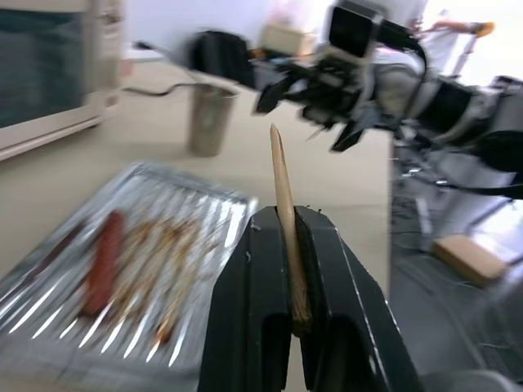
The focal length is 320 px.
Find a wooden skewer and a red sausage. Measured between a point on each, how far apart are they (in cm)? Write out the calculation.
Wooden skewer: at (302, 318), depth ≈ 6.4 cm
Red sausage: at (102, 275), depth ≈ 20.6 cm
Difference in the image plane ≈ 11.3 cm
Depth difference = 20.6 − 6.4 = 14.2 cm
Distance = √(difference in the image plane² + depth difference²) = √(11.3² + 14.2²) = 18.1 cm
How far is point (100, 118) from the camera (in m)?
0.382
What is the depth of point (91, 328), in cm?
18.4
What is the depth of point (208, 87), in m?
0.406
